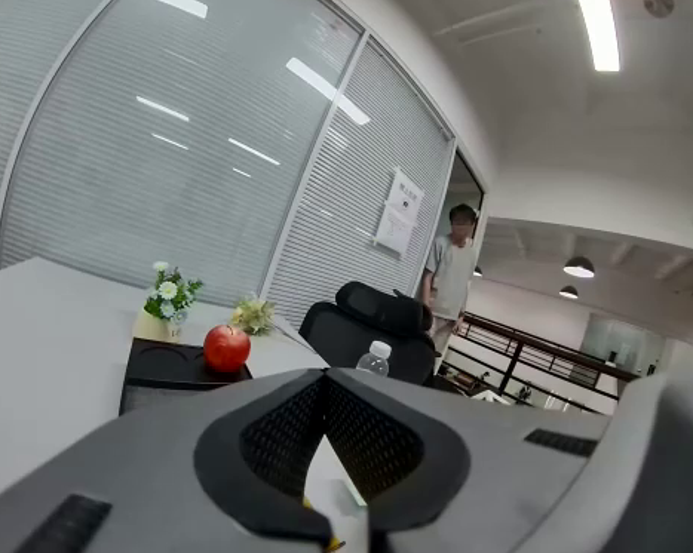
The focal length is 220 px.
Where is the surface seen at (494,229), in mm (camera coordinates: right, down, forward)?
(2974, -890, 4018)

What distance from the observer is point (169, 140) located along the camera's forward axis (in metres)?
0.563

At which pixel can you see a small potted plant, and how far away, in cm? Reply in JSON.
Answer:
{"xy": [168, 303], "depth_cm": 38.2}

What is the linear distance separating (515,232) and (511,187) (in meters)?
2.239

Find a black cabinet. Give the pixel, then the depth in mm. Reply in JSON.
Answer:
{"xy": [168, 372], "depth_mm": 267}

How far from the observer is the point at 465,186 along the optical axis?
2230 millimetres

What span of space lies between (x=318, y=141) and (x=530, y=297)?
521.8cm

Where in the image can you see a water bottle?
[374, 359]

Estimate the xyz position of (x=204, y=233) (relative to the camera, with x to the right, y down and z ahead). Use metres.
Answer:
(-0.543, -0.158, 0.742)

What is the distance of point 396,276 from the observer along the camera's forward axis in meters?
1.525

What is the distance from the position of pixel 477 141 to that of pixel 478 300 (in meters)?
3.914

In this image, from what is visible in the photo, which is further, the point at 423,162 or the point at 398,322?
the point at 423,162

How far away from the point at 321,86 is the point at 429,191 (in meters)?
1.054

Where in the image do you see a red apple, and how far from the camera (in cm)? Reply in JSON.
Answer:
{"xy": [229, 350], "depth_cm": 33.1}

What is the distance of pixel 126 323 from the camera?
41.2 centimetres

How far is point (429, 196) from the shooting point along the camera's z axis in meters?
1.564

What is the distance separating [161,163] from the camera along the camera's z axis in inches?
22.53

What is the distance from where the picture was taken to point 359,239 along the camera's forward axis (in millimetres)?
1236

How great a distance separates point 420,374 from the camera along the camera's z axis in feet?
2.425

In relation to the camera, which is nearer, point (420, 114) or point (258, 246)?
point (258, 246)

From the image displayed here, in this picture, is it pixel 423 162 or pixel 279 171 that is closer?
pixel 279 171

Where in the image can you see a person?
[453,261]
